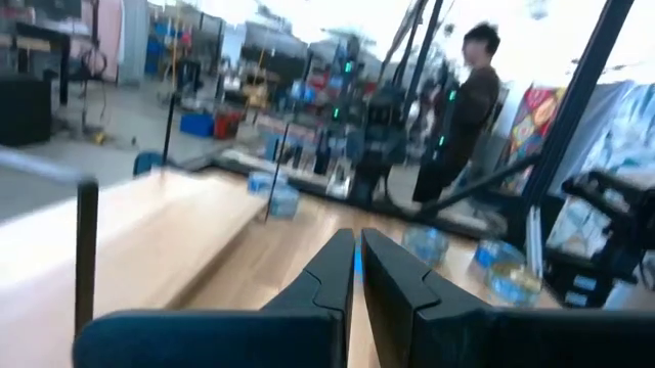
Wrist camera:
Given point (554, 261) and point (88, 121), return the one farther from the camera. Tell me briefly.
For point (554, 261) versus point (88, 121), the deeper object is point (88, 121).
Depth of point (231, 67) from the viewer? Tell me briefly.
Measured from the camera, point (231, 67) is 13.0 feet away.
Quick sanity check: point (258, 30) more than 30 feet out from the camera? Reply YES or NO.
NO.
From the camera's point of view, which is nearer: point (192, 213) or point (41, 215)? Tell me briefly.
In the comparison between point (192, 213) and point (41, 215), the closer to the camera is point (41, 215).
